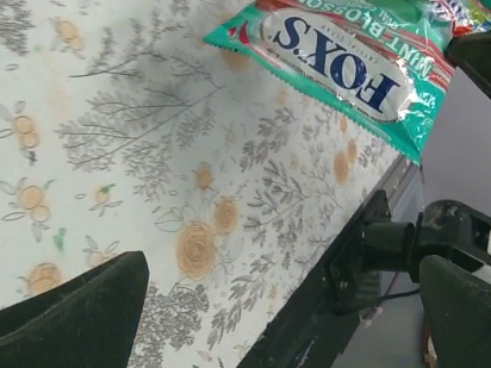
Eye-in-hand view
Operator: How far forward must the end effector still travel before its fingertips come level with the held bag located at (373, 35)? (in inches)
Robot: 6.3 in
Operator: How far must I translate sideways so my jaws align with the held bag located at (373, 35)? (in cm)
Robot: 4.9 cm right
